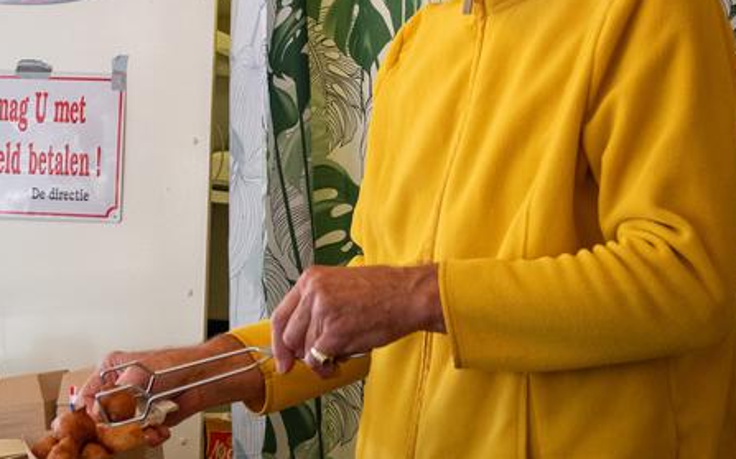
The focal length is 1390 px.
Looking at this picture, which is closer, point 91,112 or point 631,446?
point 631,446

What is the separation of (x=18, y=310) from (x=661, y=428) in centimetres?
186

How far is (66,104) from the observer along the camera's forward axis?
303cm

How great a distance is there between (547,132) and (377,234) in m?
0.34

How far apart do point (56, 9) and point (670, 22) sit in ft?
6.04

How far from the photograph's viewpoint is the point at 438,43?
181 cm

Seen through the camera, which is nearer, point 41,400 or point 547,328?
point 547,328

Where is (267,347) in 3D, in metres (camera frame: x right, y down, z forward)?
(-0.14, 0.16, 1.87)

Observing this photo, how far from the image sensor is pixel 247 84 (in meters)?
2.87

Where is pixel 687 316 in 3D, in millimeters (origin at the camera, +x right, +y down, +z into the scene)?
(332, 90, 1475)

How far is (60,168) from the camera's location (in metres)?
3.04

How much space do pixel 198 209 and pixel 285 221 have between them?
0.23 m

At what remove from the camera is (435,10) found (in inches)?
75.8

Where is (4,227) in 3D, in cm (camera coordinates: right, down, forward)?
(-82, 0, 307)

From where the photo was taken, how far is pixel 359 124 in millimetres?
2940

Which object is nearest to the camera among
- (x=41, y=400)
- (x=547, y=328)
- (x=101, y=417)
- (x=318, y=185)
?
(x=547, y=328)

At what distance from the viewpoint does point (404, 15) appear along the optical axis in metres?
2.90

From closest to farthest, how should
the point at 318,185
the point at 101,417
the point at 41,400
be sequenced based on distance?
the point at 101,417 → the point at 41,400 → the point at 318,185

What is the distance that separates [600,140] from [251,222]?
1412 millimetres

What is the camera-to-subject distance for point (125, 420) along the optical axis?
1.83 meters

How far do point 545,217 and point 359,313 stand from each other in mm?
251

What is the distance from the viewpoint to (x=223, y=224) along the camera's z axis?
304cm

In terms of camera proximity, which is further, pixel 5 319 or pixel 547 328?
pixel 5 319
